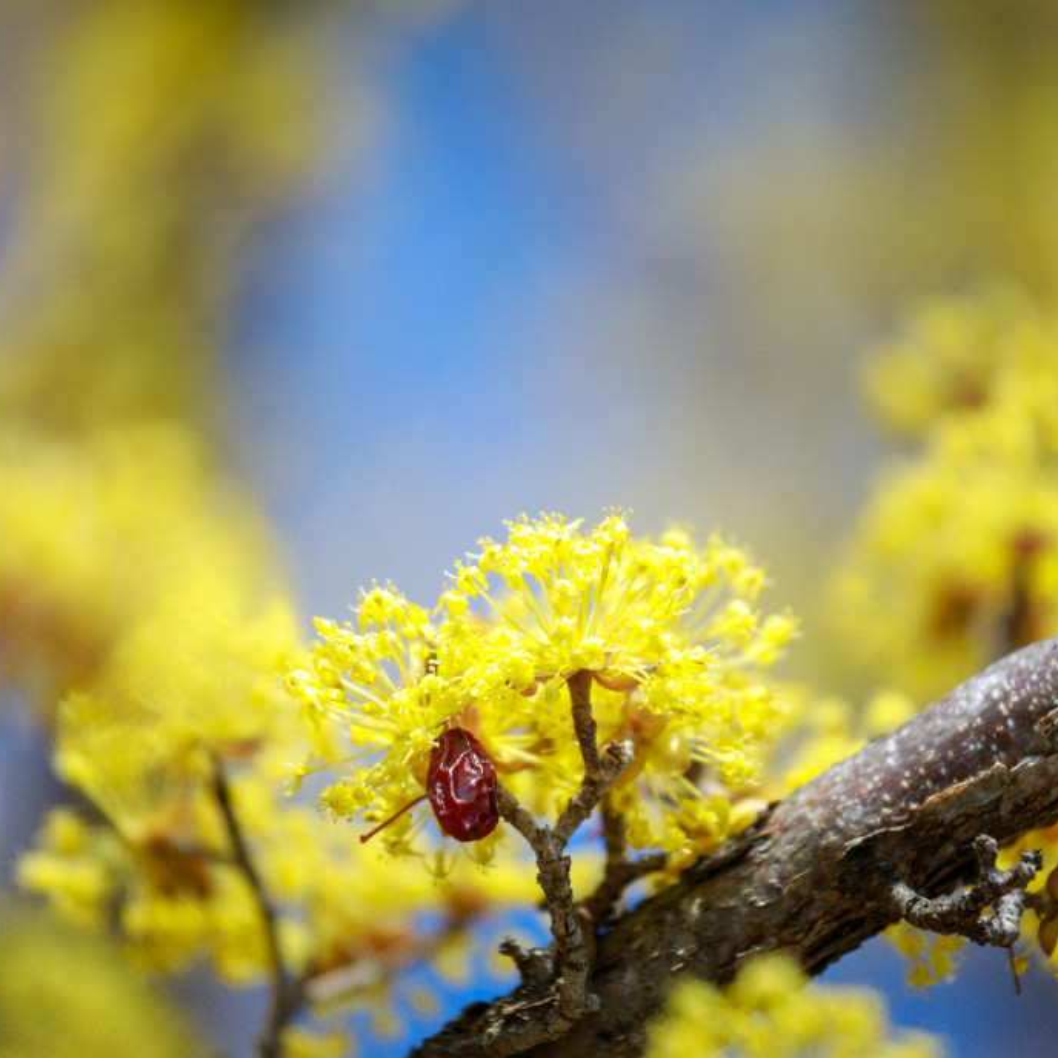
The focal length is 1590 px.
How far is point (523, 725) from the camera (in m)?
0.17
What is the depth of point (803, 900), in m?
0.17
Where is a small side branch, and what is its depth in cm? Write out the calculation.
Location: (569, 920)
Edge pixels: (514, 1054), (589, 675)
Apparent size = sqrt((589 - 514)**2 + (1054 - 675)**2) = 386 px
True size ~ 4.1 cm
Distance from the camera = focal length * true size / apparent size = 1590 * 4.1 / 386 = 16.9 cm
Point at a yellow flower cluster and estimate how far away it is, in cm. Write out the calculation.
Location: (526, 660)
Edge pixels: (291, 689), (780, 651)
Apparent size = sqrt((780 - 291)**2 + (689 - 651)**2) = 490 px
True size ~ 5.2 cm
Distance from the camera = focal length * true size / apparent size = 1590 * 5.2 / 490 = 16.9 cm
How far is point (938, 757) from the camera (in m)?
0.17
